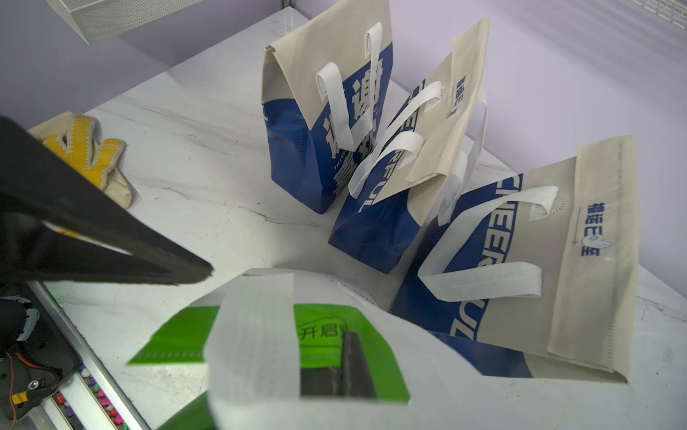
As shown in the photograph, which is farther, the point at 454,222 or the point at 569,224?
the point at 454,222

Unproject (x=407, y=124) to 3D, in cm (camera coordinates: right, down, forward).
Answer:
(8.1, -9.4, 28.6)

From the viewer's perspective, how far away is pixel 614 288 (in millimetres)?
150

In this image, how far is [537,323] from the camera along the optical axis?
0.550ft

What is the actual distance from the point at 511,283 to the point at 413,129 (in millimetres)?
177

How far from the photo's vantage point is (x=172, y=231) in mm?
380

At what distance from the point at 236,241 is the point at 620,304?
0.414m

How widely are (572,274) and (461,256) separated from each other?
121 millimetres

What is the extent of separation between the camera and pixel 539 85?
431 mm

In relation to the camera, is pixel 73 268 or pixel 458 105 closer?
pixel 73 268

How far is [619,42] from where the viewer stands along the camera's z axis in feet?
1.130

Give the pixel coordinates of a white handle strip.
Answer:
[252, 335]

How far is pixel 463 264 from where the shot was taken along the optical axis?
27.9 centimetres

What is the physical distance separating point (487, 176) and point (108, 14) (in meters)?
0.669

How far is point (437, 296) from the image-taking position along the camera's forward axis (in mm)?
251

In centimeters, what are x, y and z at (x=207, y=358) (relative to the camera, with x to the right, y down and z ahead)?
(-3.3, 3.5, 6.0)

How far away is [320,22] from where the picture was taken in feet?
0.742

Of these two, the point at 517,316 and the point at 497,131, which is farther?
the point at 497,131
